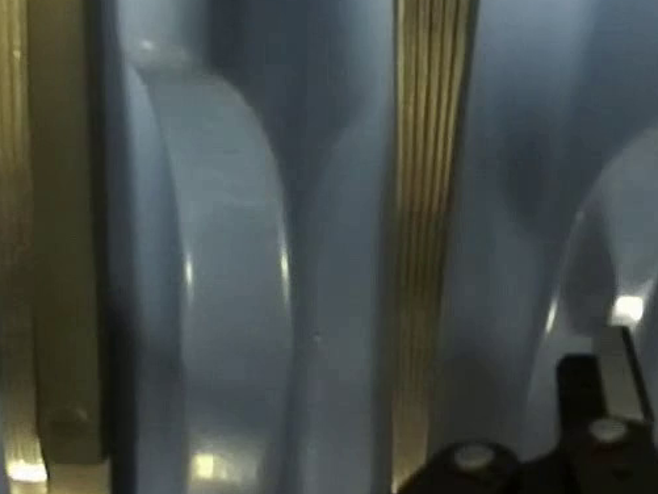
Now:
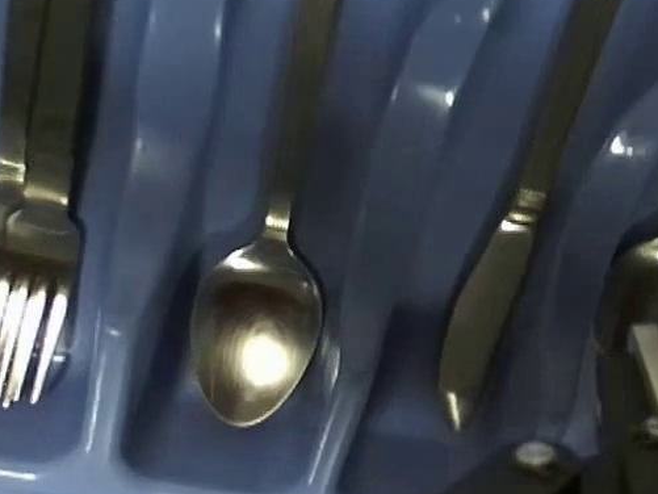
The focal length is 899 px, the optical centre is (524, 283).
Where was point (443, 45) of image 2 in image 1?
[628, 218]
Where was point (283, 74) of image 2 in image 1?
[388, 295]
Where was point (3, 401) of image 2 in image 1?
out of view
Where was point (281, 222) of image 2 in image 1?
out of view
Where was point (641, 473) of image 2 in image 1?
on the gripper
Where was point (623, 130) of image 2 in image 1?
out of view
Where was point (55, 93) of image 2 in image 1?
[68, 379]
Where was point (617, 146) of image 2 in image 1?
out of view
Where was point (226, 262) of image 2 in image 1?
out of view
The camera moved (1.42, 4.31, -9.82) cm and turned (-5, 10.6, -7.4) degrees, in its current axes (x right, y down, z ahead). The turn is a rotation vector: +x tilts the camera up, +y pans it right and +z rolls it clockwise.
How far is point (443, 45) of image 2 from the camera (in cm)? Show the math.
Same point in image 1: (628, 218)
Lens distortion: small
Without the rotation = (628, 218) rotated by (5, -10.6, 7.4) degrees = (474, 142)
Disparity in y = 142 - 45 = 97 px
Pixels from centre = 142 - 283 = -141 px
Depth = (focal length * move down - pixels from centre * move ahead) / disparity = (899 * 4.31 - (-141) * (-9.82)) / 97 = (3874.69 - 1384.62) / 97 = 2490.07 / 97 = 25.7 cm
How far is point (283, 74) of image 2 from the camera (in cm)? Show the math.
Same point in image 1: (388, 295)
Lens distortion: small
Without the rotation = (388, 295) rotated by (5, -10.6, 7.4) degrees = (215, 185)
Disparity in y = 185 - 74 = 111 px
Pixels from centre = 185 - 283 = -98 px
Depth = (focal length * move down - pixels from centre * move ahead) / disparity = (899 * 4.31 - (-98) * (-9.82)) / 111 = (3874.69 - 962.36) / 111 = 2912.33 / 111 = 26.2 cm
